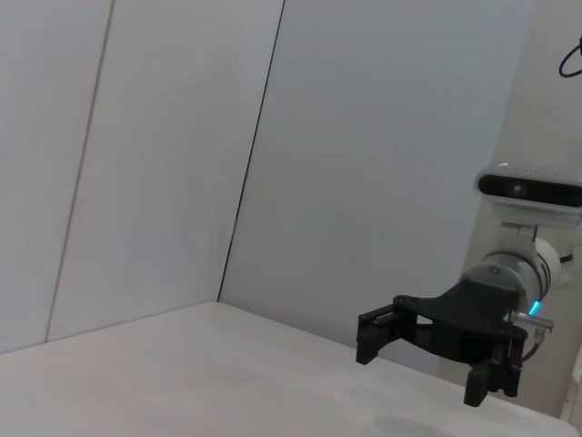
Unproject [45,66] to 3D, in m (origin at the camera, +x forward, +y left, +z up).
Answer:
(0.527, 0.225, 0.146)

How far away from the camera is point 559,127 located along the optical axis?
1.627 m

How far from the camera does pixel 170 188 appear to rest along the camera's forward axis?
0.765 metres

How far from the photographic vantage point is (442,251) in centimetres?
87.6

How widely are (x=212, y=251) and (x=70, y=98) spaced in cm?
41.4

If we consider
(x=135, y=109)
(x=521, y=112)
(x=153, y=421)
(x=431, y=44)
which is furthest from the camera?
(x=521, y=112)

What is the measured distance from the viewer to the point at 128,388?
569mm

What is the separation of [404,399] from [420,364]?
0.178 m

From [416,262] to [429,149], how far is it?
180 millimetres

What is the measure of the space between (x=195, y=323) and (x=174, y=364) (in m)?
0.176

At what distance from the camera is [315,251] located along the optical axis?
0.933 meters

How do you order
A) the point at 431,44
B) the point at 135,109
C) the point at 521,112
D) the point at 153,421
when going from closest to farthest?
the point at 153,421 < the point at 135,109 < the point at 431,44 < the point at 521,112

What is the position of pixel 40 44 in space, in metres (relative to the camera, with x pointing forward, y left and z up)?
(0.516, 0.225, 0.163)

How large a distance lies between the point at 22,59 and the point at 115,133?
0.149 meters

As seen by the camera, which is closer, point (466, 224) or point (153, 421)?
point (153, 421)

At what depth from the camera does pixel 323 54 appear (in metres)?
0.915

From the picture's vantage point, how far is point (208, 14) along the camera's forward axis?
0.747 metres

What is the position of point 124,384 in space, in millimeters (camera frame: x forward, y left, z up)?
(574, 165, -168)

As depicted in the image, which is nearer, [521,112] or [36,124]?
[36,124]

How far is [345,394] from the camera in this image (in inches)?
27.24

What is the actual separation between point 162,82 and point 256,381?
38.5 centimetres

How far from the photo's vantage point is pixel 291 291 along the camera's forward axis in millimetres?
947
